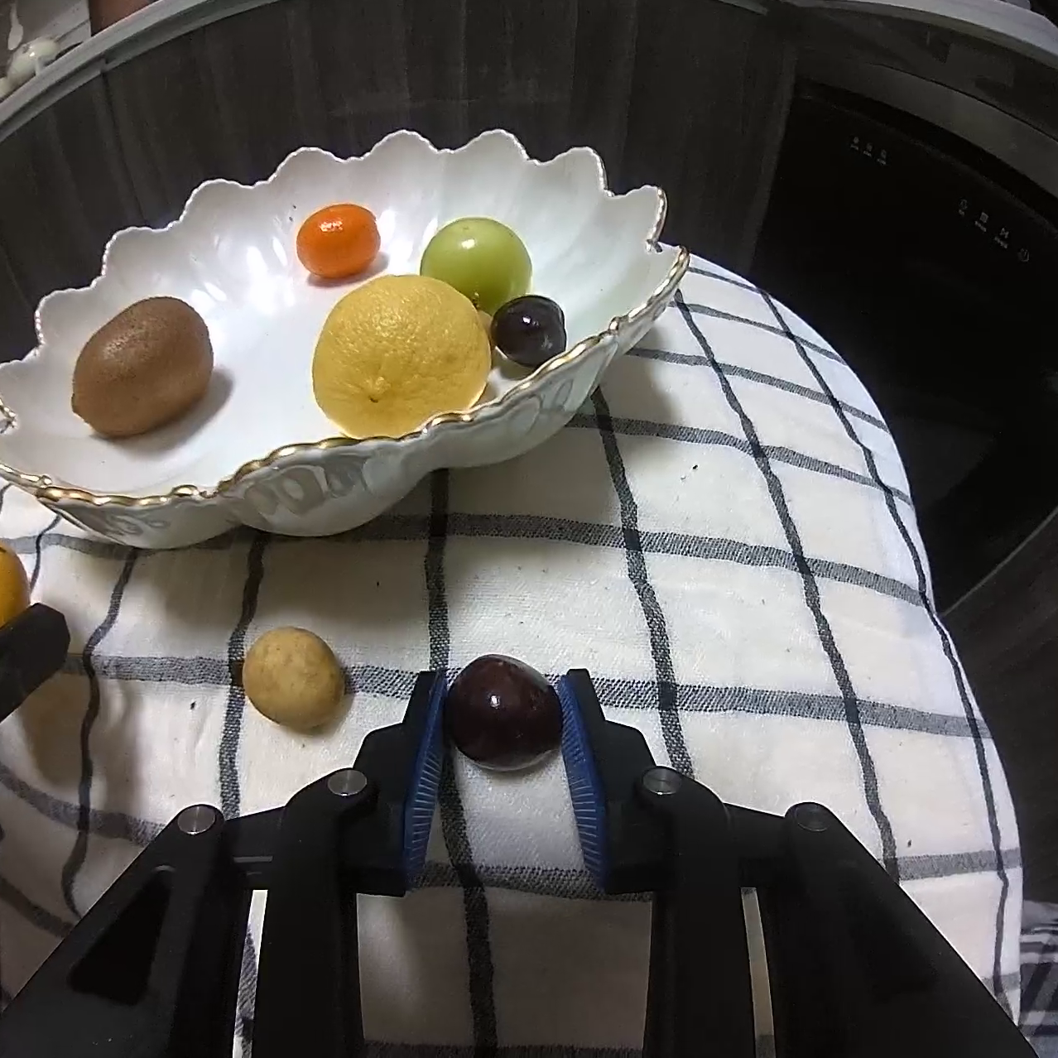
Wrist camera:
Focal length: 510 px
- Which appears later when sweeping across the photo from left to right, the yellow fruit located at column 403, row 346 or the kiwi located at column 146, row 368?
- the yellow fruit
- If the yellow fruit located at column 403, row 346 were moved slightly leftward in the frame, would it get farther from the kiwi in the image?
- no
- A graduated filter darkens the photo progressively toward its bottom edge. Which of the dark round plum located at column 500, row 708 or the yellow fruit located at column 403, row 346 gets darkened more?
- the dark round plum
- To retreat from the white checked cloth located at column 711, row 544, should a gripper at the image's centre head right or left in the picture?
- left
